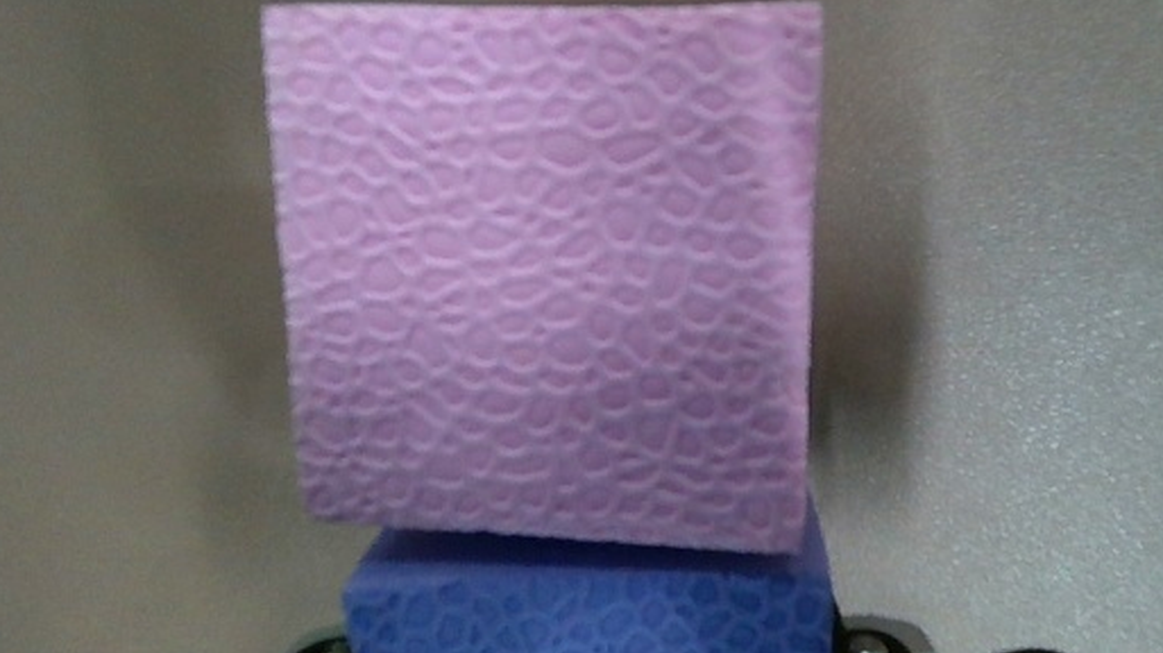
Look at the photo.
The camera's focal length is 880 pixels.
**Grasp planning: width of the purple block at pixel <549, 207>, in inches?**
~2.3 in.

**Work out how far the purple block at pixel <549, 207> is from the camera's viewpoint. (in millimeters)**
~95 mm.

